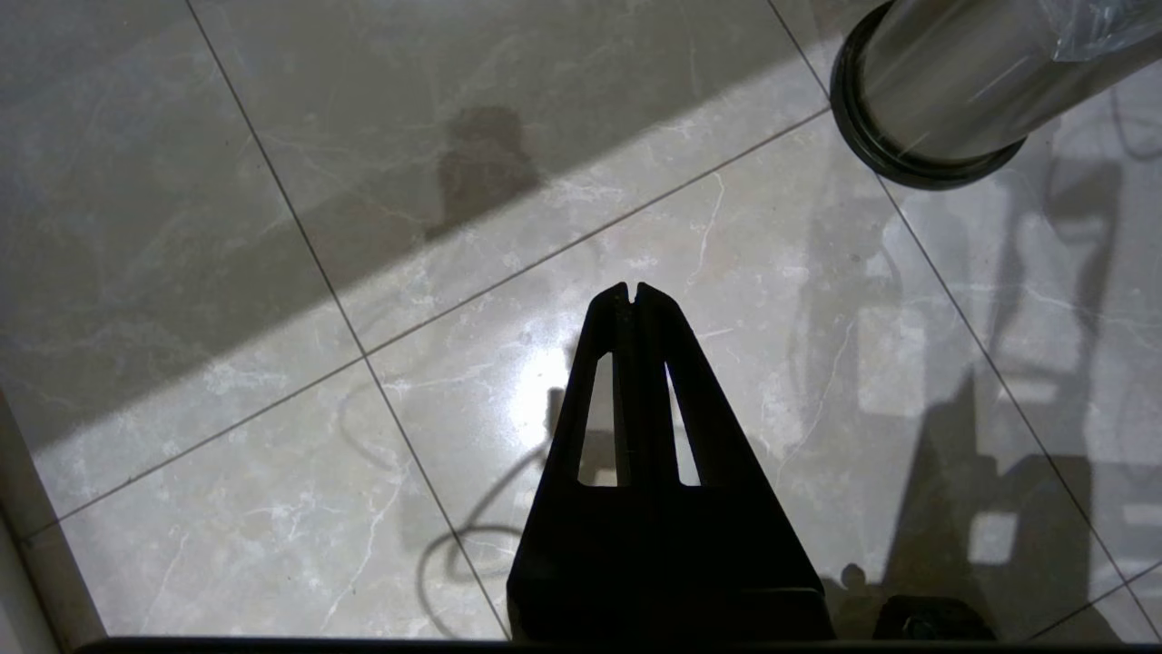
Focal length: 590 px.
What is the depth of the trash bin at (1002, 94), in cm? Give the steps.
Actual size ≈ 24.2 cm
Endpoints: (831, 94), (1096, 94)
Apparent size = 1096 - 831 = 265 px
Distance = focal length · actual size / apparent size = 590 · 24.2 / 265 = 53.9 cm
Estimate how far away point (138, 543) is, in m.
0.620
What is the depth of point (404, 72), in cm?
66.5
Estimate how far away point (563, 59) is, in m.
0.667
